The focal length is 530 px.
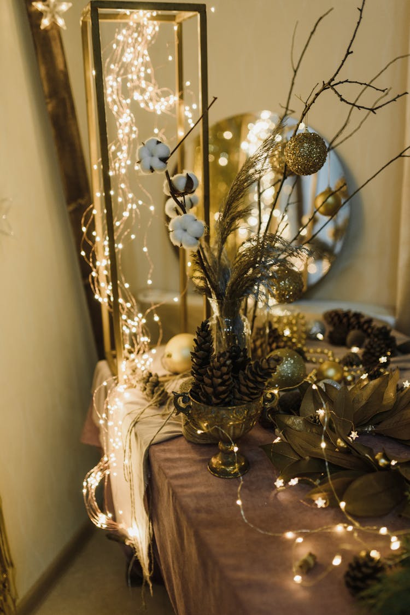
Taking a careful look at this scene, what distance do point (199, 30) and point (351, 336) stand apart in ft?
3.29

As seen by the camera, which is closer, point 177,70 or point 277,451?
point 277,451

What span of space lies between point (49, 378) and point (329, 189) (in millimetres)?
1046

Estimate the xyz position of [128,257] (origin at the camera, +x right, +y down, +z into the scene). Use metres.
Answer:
(-0.31, -0.20, 2.16)

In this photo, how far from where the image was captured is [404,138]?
185 cm

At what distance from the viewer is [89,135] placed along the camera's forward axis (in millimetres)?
1576

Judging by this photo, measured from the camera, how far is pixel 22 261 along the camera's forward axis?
5.17 ft

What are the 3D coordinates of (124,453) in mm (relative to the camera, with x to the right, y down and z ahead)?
(-199, 360, 1313)

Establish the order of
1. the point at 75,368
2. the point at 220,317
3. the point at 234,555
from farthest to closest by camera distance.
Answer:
the point at 75,368 → the point at 220,317 → the point at 234,555

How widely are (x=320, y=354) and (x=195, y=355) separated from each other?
0.75 m

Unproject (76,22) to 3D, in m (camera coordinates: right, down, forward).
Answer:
(-0.45, -0.99, 1.85)

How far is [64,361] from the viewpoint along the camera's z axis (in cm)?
181

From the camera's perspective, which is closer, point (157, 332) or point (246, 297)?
point (246, 297)

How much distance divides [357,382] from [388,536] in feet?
1.35

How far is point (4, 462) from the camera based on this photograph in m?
1.48

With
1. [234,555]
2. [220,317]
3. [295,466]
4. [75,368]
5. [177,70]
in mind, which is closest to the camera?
[234,555]

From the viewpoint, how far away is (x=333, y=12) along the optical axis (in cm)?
181

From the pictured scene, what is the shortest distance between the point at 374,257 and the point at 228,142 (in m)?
0.70

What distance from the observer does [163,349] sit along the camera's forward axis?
177cm

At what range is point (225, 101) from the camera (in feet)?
6.52

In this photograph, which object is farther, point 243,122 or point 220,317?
point 243,122

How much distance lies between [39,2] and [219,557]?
5.09ft

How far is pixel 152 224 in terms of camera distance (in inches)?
84.9
